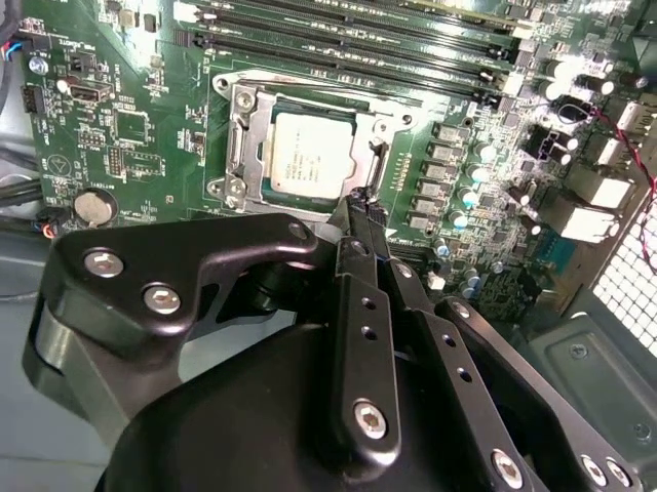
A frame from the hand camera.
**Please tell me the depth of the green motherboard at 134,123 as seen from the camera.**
I'd estimate 0.208m.

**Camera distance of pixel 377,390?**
Somewhere near 0.070m.

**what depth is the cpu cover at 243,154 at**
0.211m from the camera.

